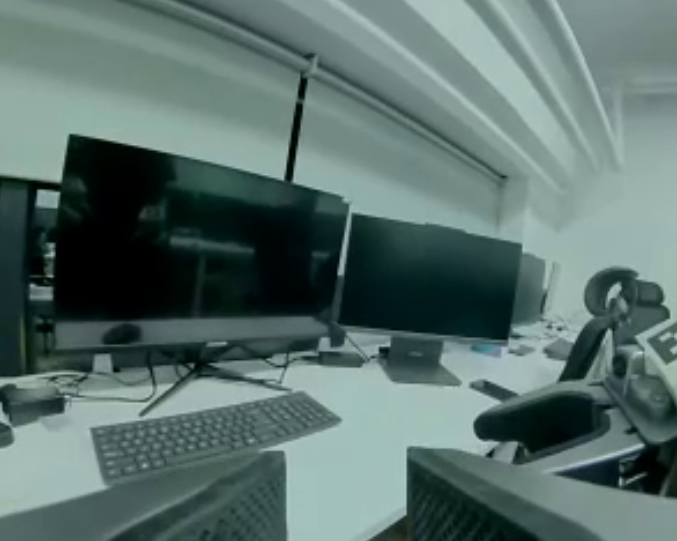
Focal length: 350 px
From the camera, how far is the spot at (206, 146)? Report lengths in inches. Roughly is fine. 41 inches
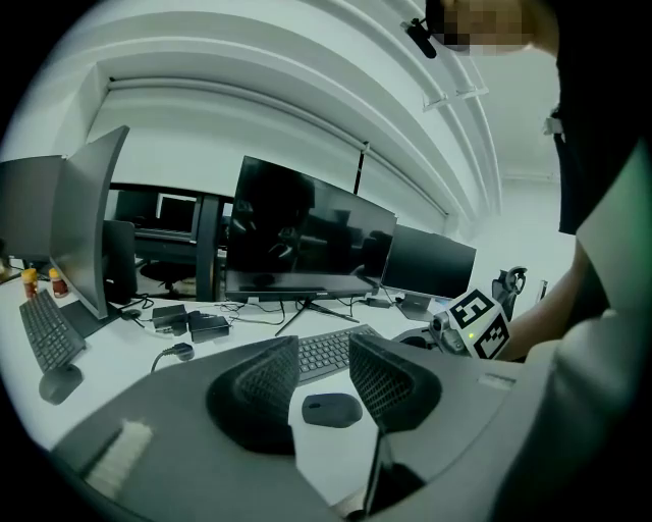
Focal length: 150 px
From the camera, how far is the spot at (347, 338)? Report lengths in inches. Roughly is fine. 17 inches
